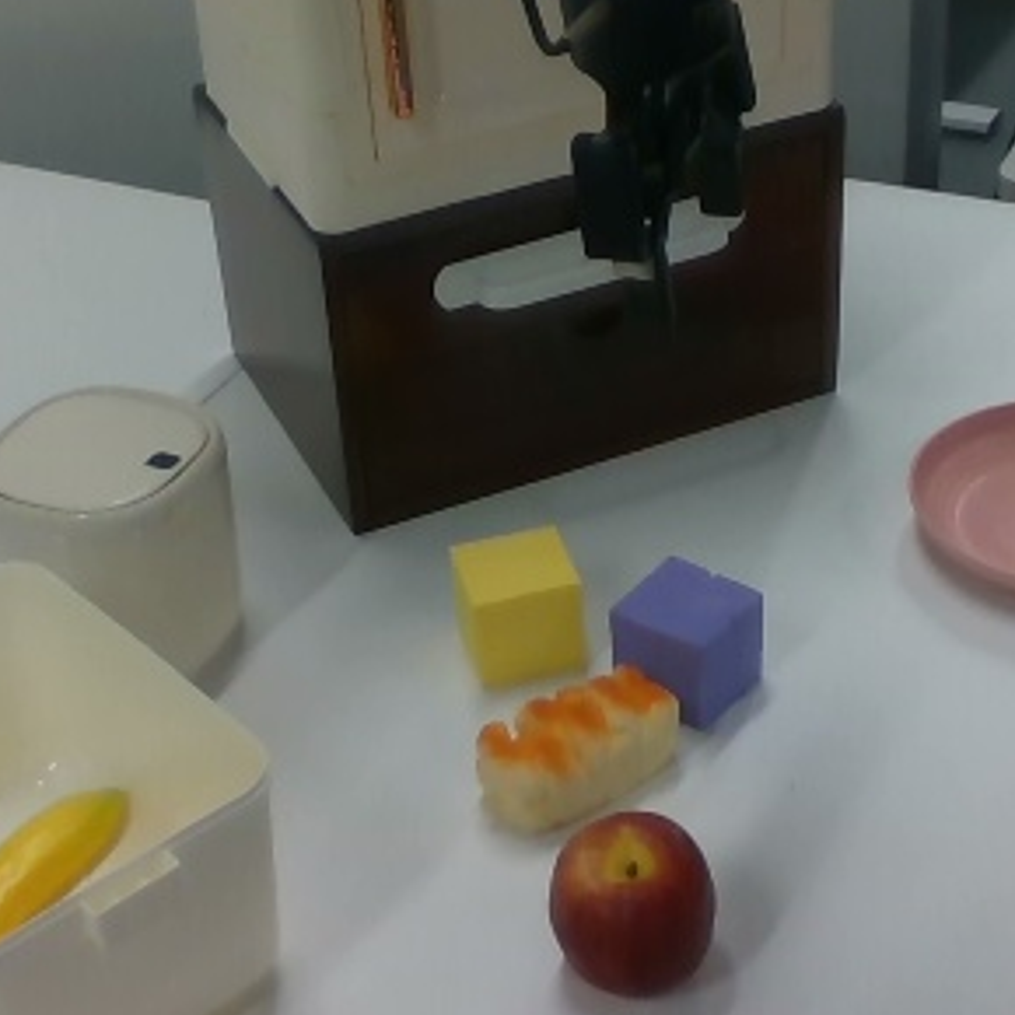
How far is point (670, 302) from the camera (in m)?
0.985
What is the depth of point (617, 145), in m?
0.924
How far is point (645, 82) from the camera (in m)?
0.934
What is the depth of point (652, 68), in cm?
93.1
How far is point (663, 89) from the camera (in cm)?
95.2
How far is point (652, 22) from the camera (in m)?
0.918
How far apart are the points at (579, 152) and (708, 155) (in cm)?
13.0
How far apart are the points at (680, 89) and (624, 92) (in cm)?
4.0
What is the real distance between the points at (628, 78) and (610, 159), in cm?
3.9
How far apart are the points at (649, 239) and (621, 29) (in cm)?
9.6
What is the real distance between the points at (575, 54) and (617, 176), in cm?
6.4
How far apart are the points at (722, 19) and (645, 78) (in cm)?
4.3
